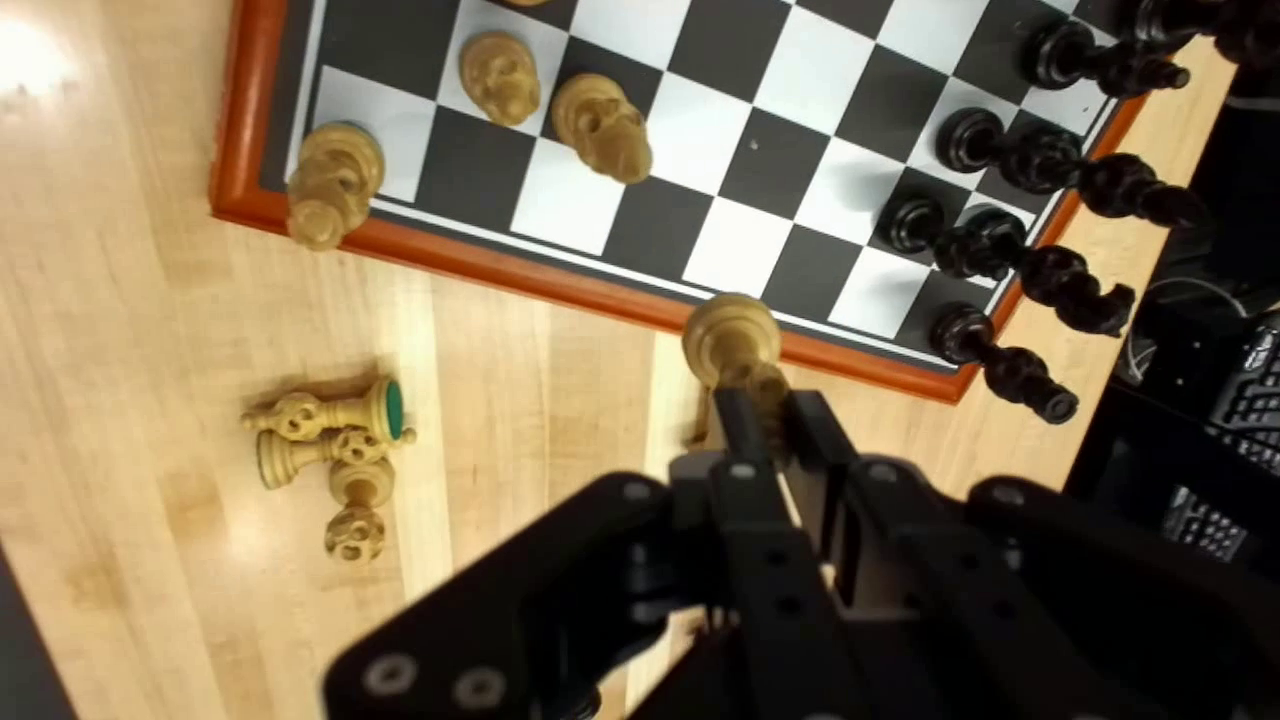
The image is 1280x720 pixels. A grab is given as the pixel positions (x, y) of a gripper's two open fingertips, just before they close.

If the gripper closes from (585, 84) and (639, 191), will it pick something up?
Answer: Yes

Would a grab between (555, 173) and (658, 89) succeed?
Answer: Yes

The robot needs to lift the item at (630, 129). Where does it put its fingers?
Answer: [[569, 74], [652, 199]]

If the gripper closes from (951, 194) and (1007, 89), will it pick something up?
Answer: No

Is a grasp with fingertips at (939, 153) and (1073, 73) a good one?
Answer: No

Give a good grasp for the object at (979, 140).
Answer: [[985, 204], [1037, 100]]

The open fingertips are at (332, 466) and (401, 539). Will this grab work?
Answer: Yes

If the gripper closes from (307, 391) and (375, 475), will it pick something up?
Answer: No

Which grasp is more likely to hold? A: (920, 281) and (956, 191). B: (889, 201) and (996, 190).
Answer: A

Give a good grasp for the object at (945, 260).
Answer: [[909, 279], [969, 196]]

